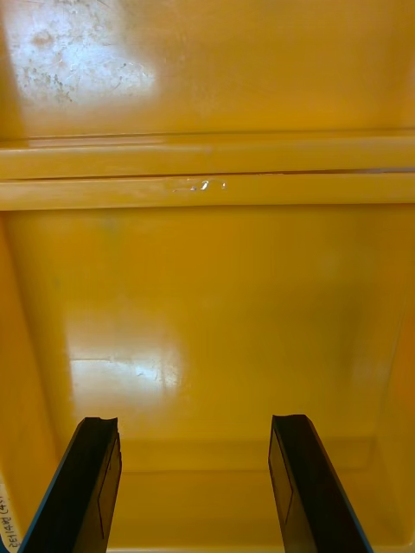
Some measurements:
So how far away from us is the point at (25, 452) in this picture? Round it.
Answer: Maybe 0.27 m.
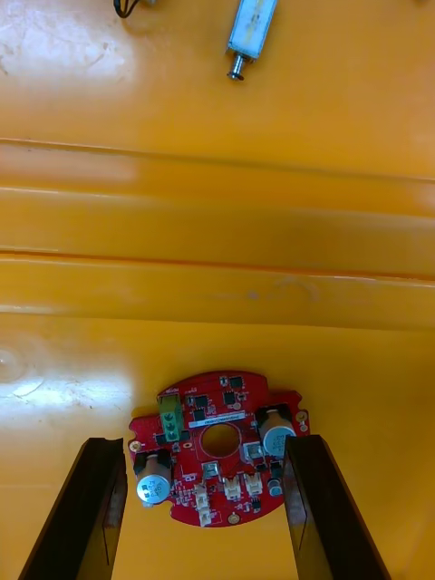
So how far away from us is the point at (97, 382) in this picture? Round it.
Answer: Maybe 0.17 m.
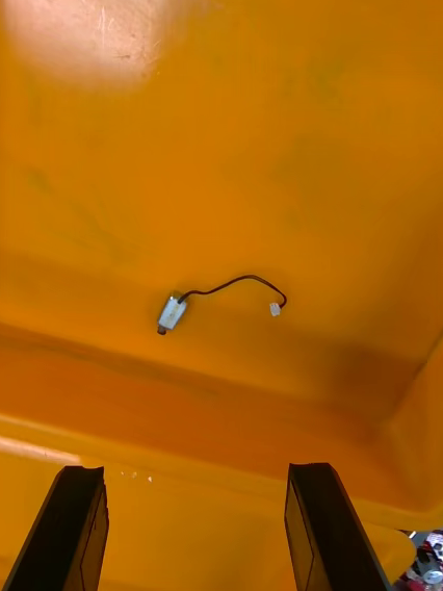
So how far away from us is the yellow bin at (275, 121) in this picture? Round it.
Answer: Maybe 0.20 m.
